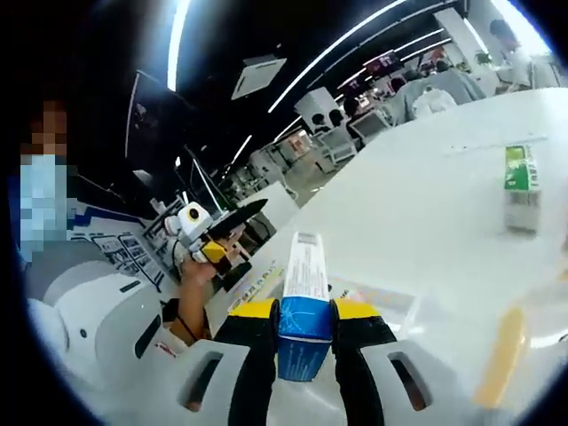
Operator: Tell me how far into the scene pixel (395, 111) sits, measured from the camera. (Unit: cm) A rough figure will do.
Robot: 101 cm
Operator: Can you tell how far pixel (439, 235) is from the camera (cm)? A rough figure will do.
Robot: 20 cm
Operator: depth of pixel (297, 215)
(Unit: cm) A rough figure will do.
Robot: 63 cm
